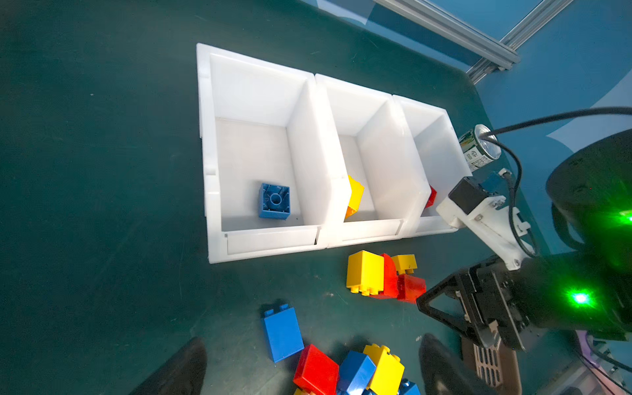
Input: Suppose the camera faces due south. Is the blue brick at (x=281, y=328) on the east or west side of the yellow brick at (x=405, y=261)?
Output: east
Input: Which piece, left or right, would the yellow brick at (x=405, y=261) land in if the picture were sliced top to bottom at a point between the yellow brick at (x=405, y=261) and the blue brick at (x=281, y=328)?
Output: right
